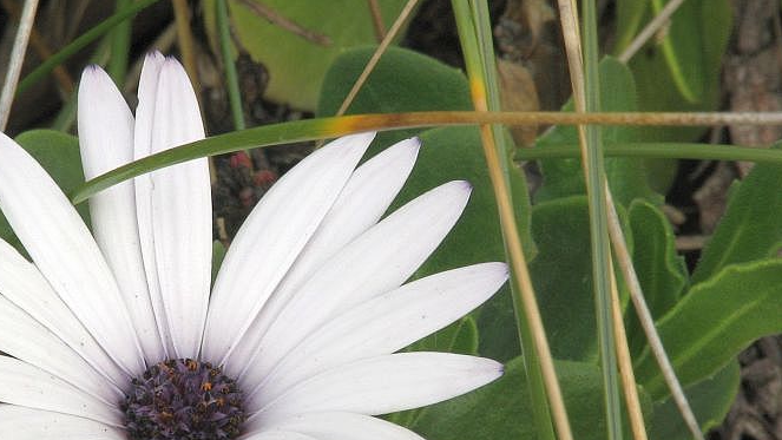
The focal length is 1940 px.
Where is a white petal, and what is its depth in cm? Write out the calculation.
Position in the image: (175, 205)
Edges: (161, 57), (184, 356)
Span in pixels = √((184 - 161)² + (356 - 57)²) = 300 px
Physical span ≈ 3.0 cm
Depth = focal length × physical span / span in pixels = 1940 × 3.0 / 300 = 19.4 cm
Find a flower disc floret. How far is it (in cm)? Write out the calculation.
Position in the image: (183, 409)
Edges: (123, 407), (243, 411)
Span in pixels = √((243 - 123)² + (411 - 407)²) = 120 px
Physical span ≈ 1.2 cm
Depth = focal length × physical span / span in pixels = 1940 × 1.2 / 120 = 19.4 cm
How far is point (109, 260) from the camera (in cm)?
19.6
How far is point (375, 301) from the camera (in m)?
0.18
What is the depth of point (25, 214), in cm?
18.6
